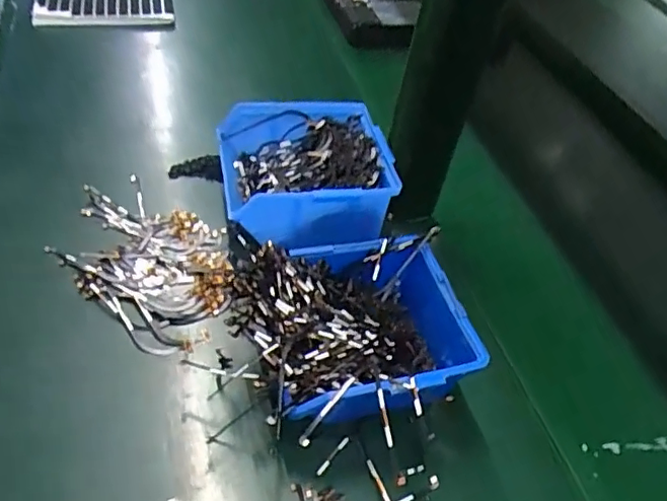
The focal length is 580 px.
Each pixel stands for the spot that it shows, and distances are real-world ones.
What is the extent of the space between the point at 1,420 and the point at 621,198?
65.7 centimetres

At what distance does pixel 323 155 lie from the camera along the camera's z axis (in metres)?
0.469

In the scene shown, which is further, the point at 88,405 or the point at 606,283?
the point at 606,283

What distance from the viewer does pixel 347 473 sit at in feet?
1.156

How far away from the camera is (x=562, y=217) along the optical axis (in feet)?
2.318

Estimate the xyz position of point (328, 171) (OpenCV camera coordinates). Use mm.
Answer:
(-4, -63, 470)

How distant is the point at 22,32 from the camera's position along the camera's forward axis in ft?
2.279

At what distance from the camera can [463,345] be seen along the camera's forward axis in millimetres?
364

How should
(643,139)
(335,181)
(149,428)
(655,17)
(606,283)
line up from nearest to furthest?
(149,428), (335,181), (643,139), (606,283), (655,17)

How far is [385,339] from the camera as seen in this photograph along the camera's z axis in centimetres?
37.9

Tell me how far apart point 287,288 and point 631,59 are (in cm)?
133.3

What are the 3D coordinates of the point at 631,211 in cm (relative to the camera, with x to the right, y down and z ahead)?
(35.5, -4.7, 69.4)

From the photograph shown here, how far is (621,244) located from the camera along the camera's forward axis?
714 mm

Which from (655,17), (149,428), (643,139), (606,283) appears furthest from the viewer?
(655,17)

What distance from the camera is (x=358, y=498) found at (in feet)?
1.129

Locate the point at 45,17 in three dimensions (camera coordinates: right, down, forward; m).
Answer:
(-0.340, -0.274, 0.685)

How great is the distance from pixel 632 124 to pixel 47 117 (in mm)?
707

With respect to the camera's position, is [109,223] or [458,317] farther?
[109,223]

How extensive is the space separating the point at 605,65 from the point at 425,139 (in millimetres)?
1184

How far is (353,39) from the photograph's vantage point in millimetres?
893

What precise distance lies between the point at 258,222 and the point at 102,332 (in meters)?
0.138

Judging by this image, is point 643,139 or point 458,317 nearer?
point 458,317

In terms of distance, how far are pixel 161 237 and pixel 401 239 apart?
0.193 metres
